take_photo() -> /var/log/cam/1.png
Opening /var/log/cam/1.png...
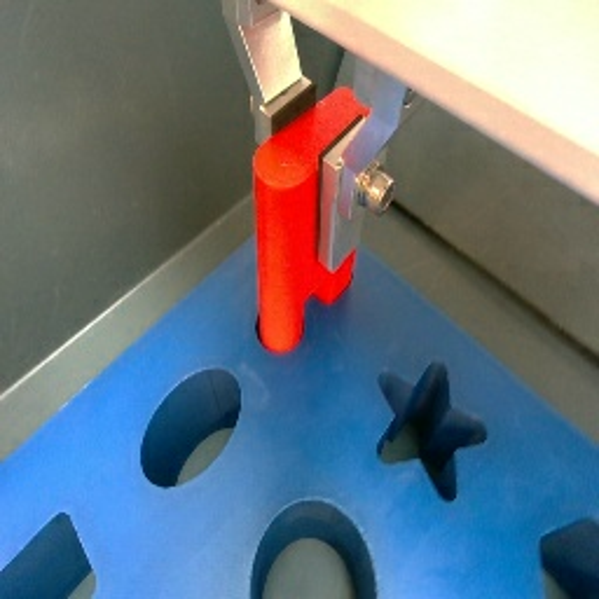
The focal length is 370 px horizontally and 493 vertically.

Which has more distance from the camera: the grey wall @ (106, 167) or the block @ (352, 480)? The grey wall
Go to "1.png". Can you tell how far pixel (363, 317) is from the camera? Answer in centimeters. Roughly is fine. 18 cm
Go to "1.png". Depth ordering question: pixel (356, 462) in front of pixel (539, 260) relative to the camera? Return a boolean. True
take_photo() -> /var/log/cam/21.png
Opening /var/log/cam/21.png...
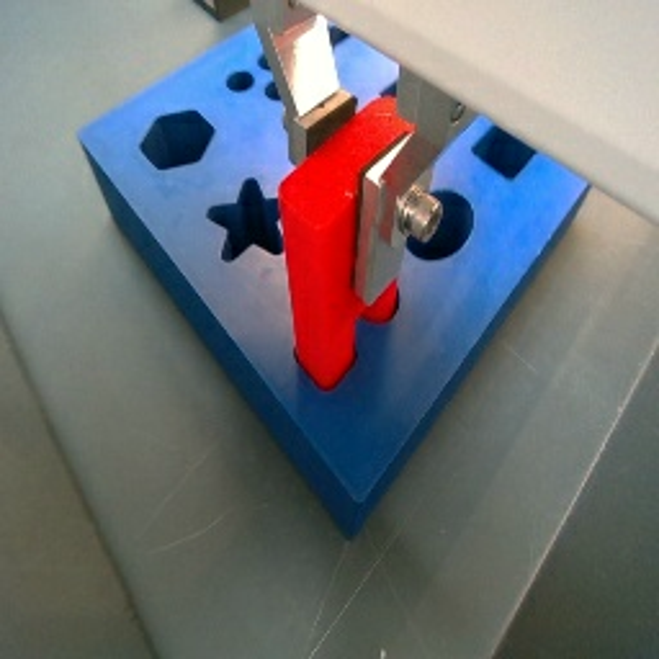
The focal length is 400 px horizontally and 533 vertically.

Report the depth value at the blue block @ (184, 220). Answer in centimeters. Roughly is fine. 21 cm
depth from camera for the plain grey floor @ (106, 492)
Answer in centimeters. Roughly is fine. 20 cm
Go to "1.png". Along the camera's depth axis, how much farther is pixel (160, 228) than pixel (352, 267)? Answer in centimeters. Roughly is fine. 8 cm
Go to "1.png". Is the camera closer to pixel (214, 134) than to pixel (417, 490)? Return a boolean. False
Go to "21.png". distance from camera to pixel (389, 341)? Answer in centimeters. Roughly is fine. 18 cm
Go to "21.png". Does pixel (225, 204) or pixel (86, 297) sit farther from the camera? Pixel (86, 297)
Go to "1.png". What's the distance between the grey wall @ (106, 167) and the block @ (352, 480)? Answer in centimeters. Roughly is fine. 19 cm
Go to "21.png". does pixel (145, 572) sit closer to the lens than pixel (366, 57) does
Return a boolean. True
